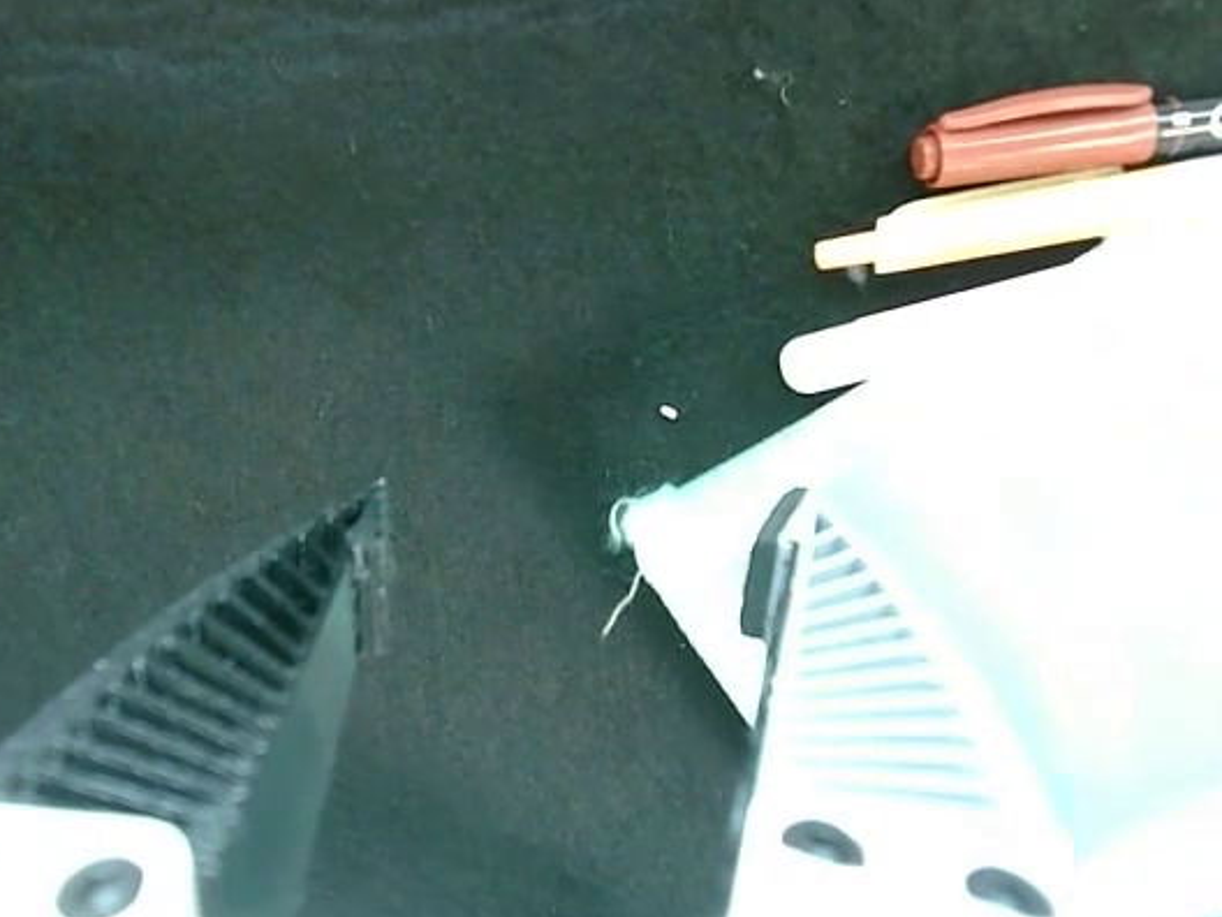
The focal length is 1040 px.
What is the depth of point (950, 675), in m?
0.099
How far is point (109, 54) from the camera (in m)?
0.210
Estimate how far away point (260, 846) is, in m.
0.091
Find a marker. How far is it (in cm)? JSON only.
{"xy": [1038, 135], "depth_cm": 19.2}
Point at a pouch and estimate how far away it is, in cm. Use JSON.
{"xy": [1038, 482], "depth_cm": 16.5}
